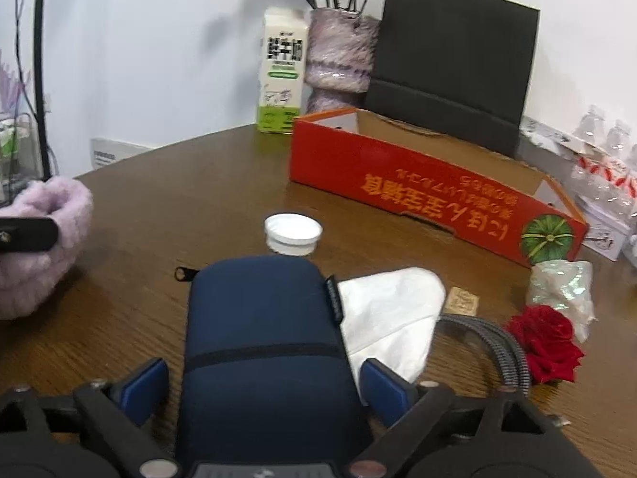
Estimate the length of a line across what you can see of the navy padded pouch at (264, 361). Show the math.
Physical size ≈ 6.0 cm
Opposite edges: (185, 362), (347, 360)
Size in pixels = √((347 − 185)² + (362 − 360)²) = 162 px
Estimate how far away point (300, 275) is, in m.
0.160
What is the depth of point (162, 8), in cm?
72.5
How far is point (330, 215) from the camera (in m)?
0.328
